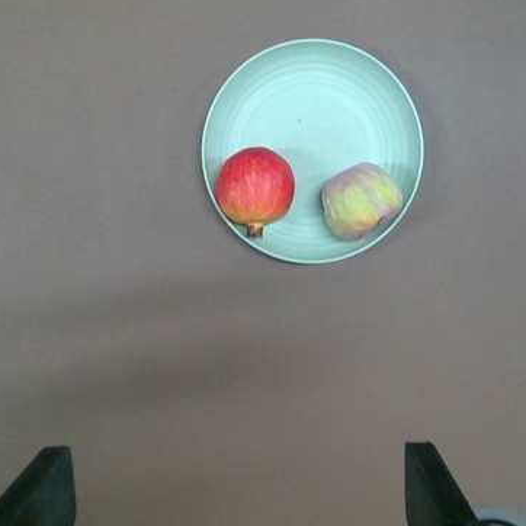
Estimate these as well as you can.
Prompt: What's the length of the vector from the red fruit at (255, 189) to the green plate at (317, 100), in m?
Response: 0.133 metres.

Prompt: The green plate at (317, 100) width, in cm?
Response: 22.7 centimetres.

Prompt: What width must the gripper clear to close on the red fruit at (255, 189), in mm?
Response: 75 millimetres.

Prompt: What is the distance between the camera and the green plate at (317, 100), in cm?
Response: 58.4 centimetres.

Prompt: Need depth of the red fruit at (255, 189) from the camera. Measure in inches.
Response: 20.5 inches.

